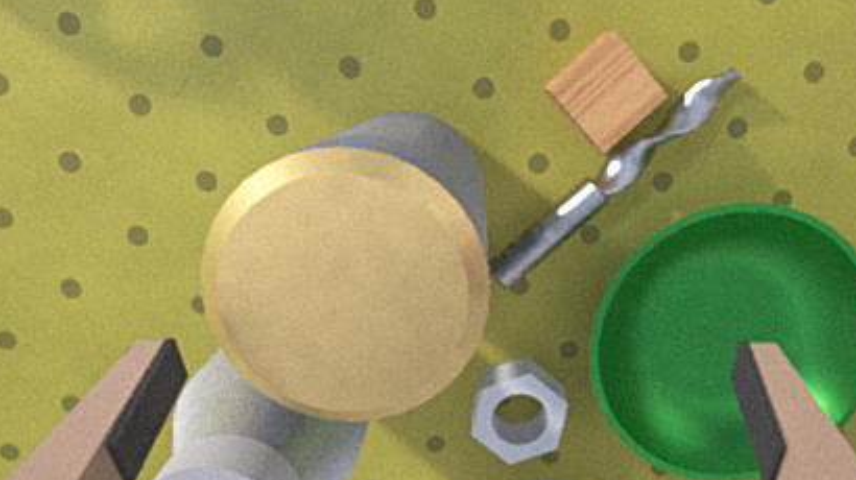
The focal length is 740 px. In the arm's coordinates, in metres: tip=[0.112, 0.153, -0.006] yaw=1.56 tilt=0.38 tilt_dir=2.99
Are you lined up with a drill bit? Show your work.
Drill bit: pixel (606, 182)
Going straight down, the gripper lands at: (460, 334)
Error right in the picture ≈ 0.049 m
Error up in the picture ≈ 0.010 m
Picture right, in the arm's axes = (cos(yaw), sin(yaw)) = (cos(1.56), sin(1.56)) = (0.011, 1.000)
Picture up, in the arm's axes = (-sin(yaw), cos(yaw)) = (-1.000, 0.011)
Move = error right × picture right + error up × picture up = 0.049 × (0.011, 1.000) + 0.010 × (-1.000, 0.011) = (-0.009, 0.049) m
New position = tip + move = (0.112, 0.153) + (-0.009, 0.049) = (0.103, 0.202) m
Distance to move = √((-0.009)² + 0.049²) = 0.050 m
Lined up (within 0.02 m)? 0.050 ≥ 0.02, so no
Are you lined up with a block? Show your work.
Block: pixel (604, 90)
Going straight down, the gripper lands at: (460, 334)
Error right in the picture ≈ 0.044 m
Error up in the picture ≈ 0.040 m
Picture right, in the arm's axes = (cos(yaw), sin(yaw)) = (cos(1.56), sin(1.56)) = (0.011, 1.000)
Picture up, in the arm's axes = (-sin(yaw), cos(yaw)) = (-1.000, 0.011)
Move = error right × picture right + error up × picture up = 0.044 × (0.011, 1.000) + 0.040 × (-1.000, 0.011) = (-0.040, 0.044) m
New position = tip + move = (0.112, 0.153) + (-0.040, 0.044) = (0.072, 0.197) m
Distance to move = √((-0.040)² + 0.044²) = 0.059 m
Lined up (within 0.02 m)? 0.059 ≥ 0.02, so no
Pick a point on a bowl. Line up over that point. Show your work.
Bowl: pixel (700, 322)
Going straight down, the gripper lands at: (460, 334)
Error right in the picture ≈ 0.087 m
Error up in the picture ≈ -0.044 m
Picture right, in the arm's axes = (cos(yaw), sin(yaw)) = (cos(1.56), sin(1.56)) = (0.011, 1.000)
Picture up, in the arm's axes = (-sin(yaw), cos(yaw)) = (-1.000, 0.011)
Move = error right × picture right + error up × picture up = 0.087 × (0.011, 1.000) + (-0.044) × (-1.000, 0.011) = (0.045, 0.087) m
New position = tip + move = (0.112, 0.153) + (0.045, 0.087) = (0.157, 0.240) m
Distance to move = √(0.045² + 0.087²) = 0.098 m
Lined up already (within 0.02 m)? 0.098 ≥ 0.02, so no
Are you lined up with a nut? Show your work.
Nut: pixel (527, 433)
Going straight down, the gripper lands at: (460, 334)
Error right in the picture ≈ 0.022 m
Error up in the picture ≈ -0.086 m
Picture right, in the arm's axes = (cos(yaw), sin(yaw)) = (cos(1.56), sin(1.56)) = (0.011, 1.000)
Picture up, in the arm's axes = (-sin(yaw), cos(yaw)) = (-1.000, 0.011)
Move = error right × picture right + error up × picture up = 0.022 × (0.011, 1.000) + (-0.086) × (-1.000, 0.011) = (0.086, 0.021) m
New position = tip + move = (0.112, 0.153) + (0.086, 0.021) = (0.198, 0.174) m
Distance to move = √(0.086² + 0.021²) = 0.089 m
Lined up (within 0.02 m)? 0.089 ≥ 0.02, so no
